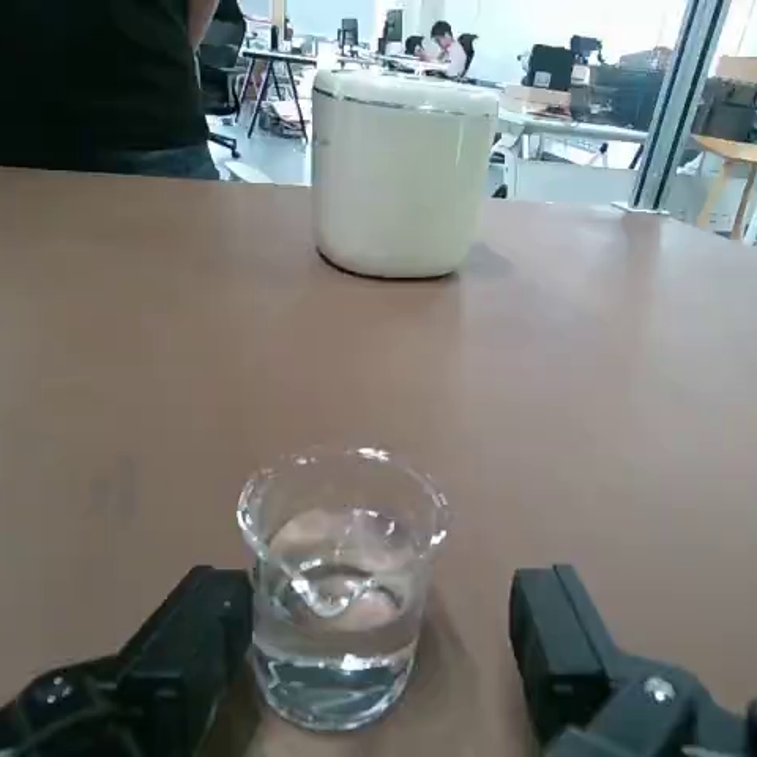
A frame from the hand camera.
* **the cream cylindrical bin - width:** 0.129 metres
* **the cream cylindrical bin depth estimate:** 0.410 metres
